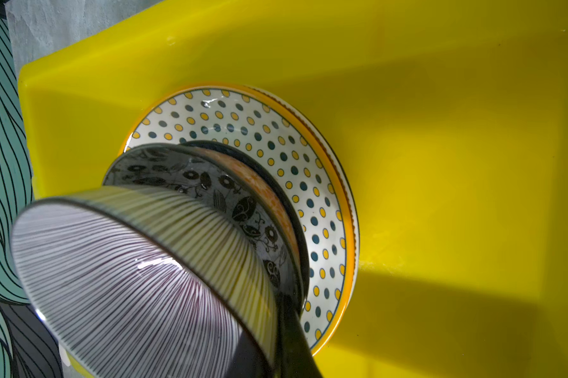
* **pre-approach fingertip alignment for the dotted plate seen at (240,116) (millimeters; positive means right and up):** -19, 59
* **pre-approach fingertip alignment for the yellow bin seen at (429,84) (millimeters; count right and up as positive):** 103, 79
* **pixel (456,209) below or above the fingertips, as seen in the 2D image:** above
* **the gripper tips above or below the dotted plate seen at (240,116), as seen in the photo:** below
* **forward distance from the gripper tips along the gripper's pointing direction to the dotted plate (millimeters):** 94
